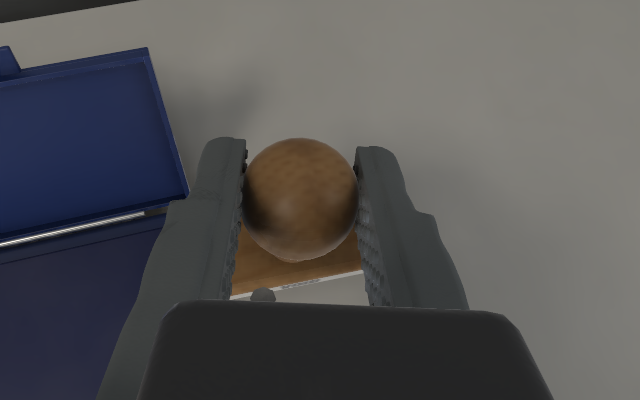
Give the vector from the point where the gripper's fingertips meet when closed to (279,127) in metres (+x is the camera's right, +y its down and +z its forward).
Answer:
(-0.013, -0.024, 0.102)

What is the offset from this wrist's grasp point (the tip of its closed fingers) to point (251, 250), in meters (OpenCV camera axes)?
(-0.017, 0.026, 0.026)

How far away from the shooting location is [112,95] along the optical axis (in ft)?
0.65

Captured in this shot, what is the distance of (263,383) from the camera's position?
4.2 cm

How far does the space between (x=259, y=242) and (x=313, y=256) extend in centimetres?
1.4

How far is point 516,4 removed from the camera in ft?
0.99

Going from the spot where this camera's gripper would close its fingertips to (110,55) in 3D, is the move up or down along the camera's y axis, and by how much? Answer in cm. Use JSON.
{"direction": "up", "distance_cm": 3.7}

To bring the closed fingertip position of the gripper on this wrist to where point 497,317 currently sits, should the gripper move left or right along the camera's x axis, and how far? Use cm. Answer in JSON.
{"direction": "right", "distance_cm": 2.1}

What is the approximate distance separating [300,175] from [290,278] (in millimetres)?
63

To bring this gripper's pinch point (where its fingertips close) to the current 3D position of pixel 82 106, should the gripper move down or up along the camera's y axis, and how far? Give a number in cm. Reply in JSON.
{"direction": "up", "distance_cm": 2.2}

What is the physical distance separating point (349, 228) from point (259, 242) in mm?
23

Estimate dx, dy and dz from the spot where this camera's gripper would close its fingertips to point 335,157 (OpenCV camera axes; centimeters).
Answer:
(1.0, -0.2, -2.1)

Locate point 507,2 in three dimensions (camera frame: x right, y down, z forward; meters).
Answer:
(0.096, -0.101, 0.301)

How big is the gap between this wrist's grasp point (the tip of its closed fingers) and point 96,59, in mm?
76

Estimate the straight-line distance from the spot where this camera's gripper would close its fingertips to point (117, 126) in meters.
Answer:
0.08

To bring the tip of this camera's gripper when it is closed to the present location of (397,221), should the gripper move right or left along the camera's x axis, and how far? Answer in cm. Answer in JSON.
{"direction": "right", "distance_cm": 2.3}

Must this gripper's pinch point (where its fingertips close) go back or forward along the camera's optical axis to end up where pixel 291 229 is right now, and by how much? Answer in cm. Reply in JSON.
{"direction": "back", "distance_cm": 2.8}

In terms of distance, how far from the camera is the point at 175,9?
282 millimetres

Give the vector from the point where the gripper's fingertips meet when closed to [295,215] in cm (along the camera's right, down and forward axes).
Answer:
(0.0, 1.3, -2.8)

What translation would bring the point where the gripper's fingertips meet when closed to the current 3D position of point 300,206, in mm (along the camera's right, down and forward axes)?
(1, 11, -29)
